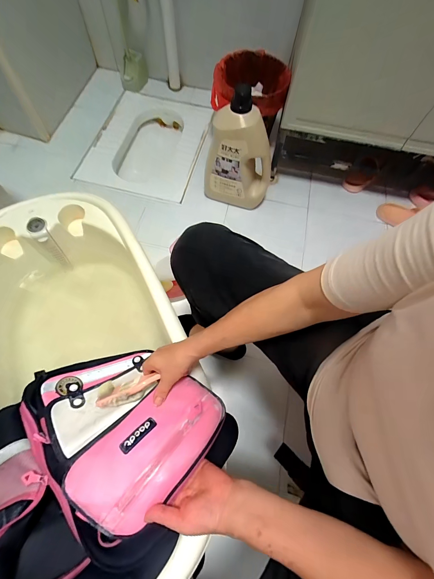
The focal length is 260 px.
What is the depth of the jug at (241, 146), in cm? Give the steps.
Endpoints: (249, 85), (233, 206)
True size ≈ 40.3 cm
Size in pixels = sqrt((249 - 233)^2 + (206 - 85)^2) = 122 px
Depth = focal length * true size / size in pixels = 260 * 40.3 / 122 = 85.9 cm
